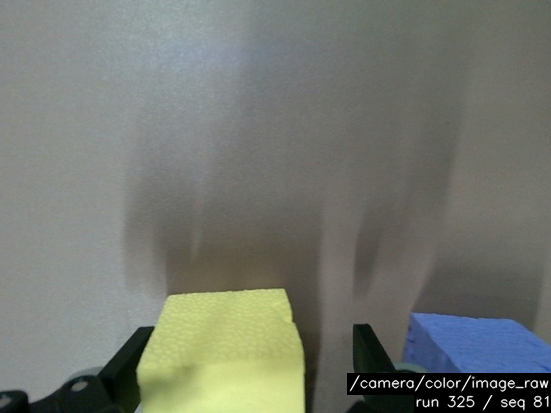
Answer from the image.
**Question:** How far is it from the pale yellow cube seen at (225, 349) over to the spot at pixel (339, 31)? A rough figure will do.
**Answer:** The distance separating the pale yellow cube seen at (225, 349) and the spot at pixel (339, 31) is roughly 6 inches.

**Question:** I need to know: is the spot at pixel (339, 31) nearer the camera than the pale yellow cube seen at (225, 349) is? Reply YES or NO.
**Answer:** NO

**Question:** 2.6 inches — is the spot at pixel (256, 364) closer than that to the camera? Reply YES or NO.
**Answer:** NO

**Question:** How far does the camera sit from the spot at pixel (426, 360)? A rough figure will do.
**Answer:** The spot at pixel (426, 360) lies at roughly 7 inches from the camera.

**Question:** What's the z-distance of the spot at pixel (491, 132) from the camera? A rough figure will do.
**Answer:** The spot at pixel (491, 132) is at a depth of 7 inches.

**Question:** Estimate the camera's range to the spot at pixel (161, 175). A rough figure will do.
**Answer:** In camera coordinates, the spot at pixel (161, 175) has a depth of 6 inches.

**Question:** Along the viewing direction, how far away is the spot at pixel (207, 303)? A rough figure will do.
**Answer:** The spot at pixel (207, 303) has a depth from the camera of 6 inches.

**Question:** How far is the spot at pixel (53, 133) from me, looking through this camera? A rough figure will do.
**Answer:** The camera is separated from the spot at pixel (53, 133) by 6 inches.

